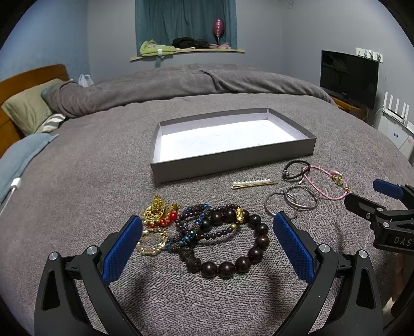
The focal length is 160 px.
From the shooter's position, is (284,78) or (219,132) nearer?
(219,132)

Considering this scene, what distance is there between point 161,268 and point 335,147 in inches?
15.46

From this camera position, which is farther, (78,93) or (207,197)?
(78,93)

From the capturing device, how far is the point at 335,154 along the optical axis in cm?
25.8

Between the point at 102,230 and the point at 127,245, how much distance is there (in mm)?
115

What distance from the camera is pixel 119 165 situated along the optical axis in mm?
279

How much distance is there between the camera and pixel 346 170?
0.686ft

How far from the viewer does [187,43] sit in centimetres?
176.9

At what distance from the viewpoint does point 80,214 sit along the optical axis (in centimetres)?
17.9

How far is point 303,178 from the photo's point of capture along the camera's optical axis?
209 millimetres

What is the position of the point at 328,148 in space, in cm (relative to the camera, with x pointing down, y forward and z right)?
(-4.4, 27.7, 26.4)

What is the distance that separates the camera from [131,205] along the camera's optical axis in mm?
199

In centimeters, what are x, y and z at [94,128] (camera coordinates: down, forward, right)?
(-14.8, 48.5, -41.9)

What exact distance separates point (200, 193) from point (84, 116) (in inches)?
34.61

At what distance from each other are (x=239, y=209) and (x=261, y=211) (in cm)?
3.4

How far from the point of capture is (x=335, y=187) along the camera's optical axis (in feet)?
0.594

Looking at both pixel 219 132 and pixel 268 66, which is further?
pixel 268 66
